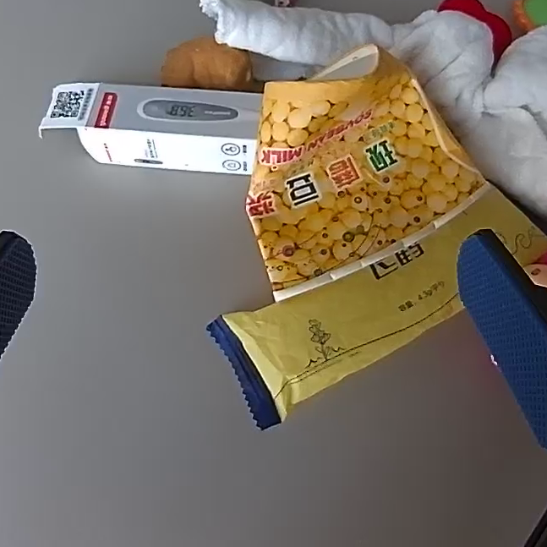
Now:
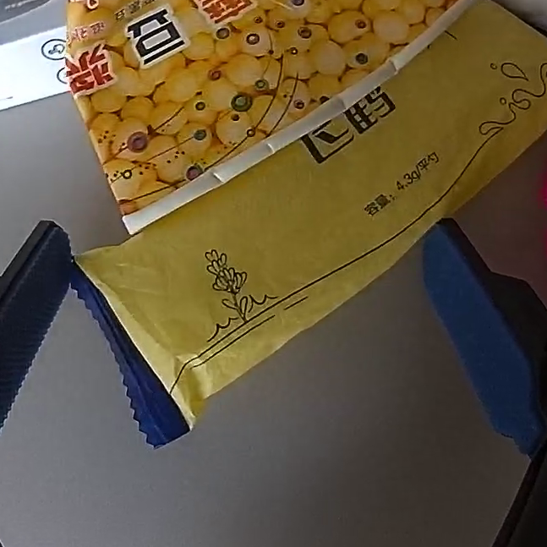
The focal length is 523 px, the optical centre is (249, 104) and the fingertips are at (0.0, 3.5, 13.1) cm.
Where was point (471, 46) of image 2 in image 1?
[476, 221]
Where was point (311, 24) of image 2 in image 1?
[391, 195]
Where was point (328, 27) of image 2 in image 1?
[401, 198]
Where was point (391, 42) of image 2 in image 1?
[435, 211]
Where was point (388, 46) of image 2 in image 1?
[433, 213]
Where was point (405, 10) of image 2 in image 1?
[446, 192]
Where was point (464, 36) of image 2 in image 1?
[473, 214]
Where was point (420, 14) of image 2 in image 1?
[455, 196]
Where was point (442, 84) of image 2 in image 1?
[454, 241]
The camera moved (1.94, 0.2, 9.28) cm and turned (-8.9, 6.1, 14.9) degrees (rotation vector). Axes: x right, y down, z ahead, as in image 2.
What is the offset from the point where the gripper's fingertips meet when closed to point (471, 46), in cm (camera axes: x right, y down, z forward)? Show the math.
Same point in image 1: (476, 221)
Lens distortion: too large to triangulate
Depth by eye ≈ 11.7 cm
Right of the camera ≈ 5.3 cm
Down from the camera ≈ -1.4 cm
From the fingertips = (right, down, depth) - fingertips = (5.3, -1.4, 11.7) - (0.0, 3.5, 13.1) = (5.3, -4.9, -1.4) cm
Would closing now pinch that exact spot? no
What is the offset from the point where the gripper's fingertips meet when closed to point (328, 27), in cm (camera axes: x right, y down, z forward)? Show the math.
Same point in image 1: (401, 198)
Lens distortion: too large to triangulate
Depth by eye ≈ 11.2 cm
Right of the camera = (x - centre x) × depth / focal length = (328 - 249) × 11.2 / 523 = 1.7 cm
Down from the camera = (y - centre y) × depth / focal length = (27 - 104) × 11.2 / 523 = -1.6 cm
From the fingertips = (right, down, depth) - fingertips = (1.7, -1.6, 11.2) - (0.0, 3.5, 13.1) = (1.7, -5.1, -1.9) cm
Would closing now pinch that exact spot? no
